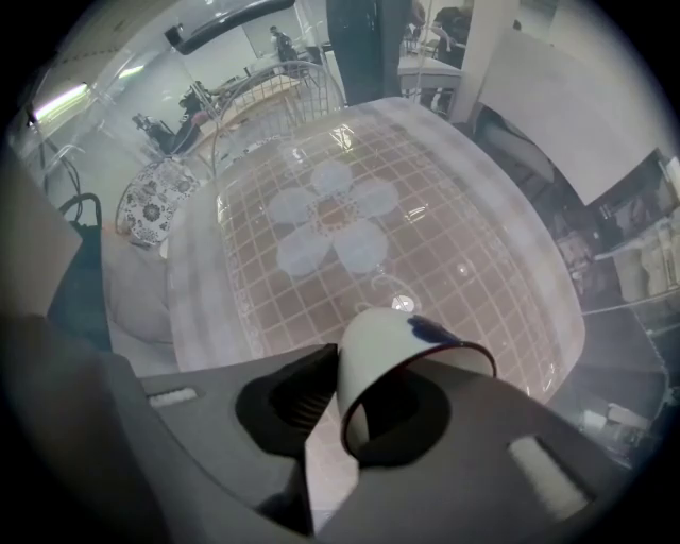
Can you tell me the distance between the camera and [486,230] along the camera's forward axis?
0.554 feet

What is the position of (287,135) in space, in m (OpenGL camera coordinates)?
(-0.112, 0.267, -0.261)

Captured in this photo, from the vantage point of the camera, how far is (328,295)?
0.18 meters

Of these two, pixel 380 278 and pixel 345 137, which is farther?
pixel 345 137

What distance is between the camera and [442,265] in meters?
0.17

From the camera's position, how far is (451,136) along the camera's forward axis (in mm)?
217

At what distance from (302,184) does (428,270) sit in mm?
212

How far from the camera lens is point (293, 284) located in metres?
0.19

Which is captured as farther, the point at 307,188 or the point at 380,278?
the point at 307,188

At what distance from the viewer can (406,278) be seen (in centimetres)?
16.9

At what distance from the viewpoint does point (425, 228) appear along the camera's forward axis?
0.593ft

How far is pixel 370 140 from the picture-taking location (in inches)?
9.10

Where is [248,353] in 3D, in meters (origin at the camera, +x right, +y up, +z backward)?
(-0.120, -0.109, -0.171)

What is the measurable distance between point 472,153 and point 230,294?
45.7cm

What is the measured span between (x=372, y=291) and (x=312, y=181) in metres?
0.18

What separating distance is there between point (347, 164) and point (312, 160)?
0.06m
